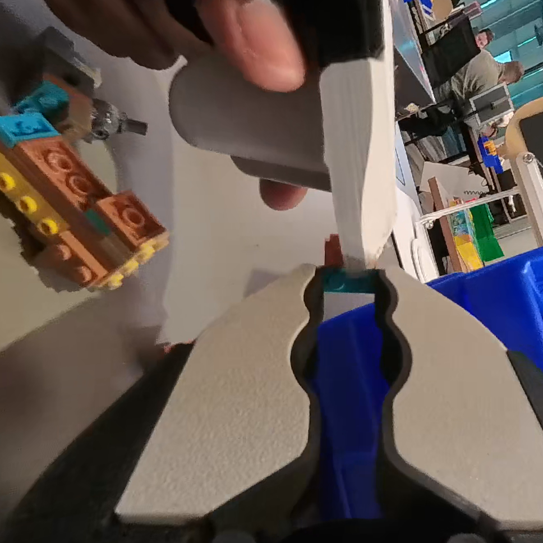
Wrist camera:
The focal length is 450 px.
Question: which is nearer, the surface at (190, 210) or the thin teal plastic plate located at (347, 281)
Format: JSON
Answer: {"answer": "thin teal plastic plate located at (347, 281)"}

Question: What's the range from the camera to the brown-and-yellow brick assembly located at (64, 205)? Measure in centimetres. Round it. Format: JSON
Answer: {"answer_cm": 14}

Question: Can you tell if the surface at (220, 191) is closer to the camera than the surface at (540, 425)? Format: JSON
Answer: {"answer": false}

